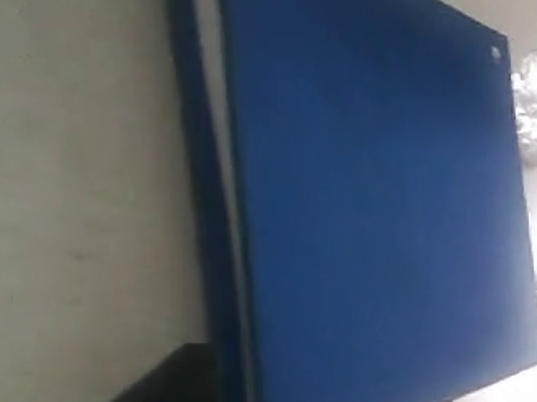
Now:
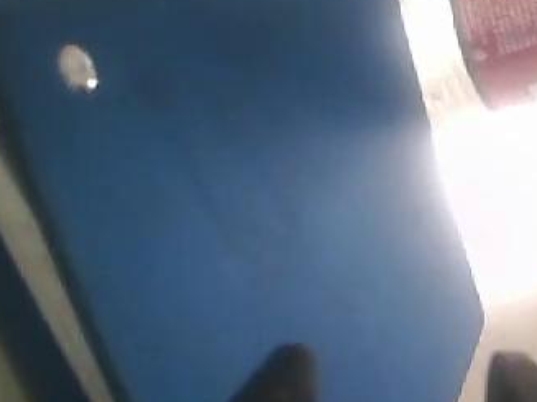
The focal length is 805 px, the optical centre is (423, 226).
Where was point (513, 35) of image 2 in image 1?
out of view
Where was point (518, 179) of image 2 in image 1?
out of view
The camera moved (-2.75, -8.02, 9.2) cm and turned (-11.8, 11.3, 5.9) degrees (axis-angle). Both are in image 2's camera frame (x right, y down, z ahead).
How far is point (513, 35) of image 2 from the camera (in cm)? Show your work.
Match in image 1: out of view, so can't triangulate
Depth: about 28.5 cm
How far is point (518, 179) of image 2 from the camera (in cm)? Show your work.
Match in image 1: out of view, so can't triangulate
Depth: about 49.8 cm
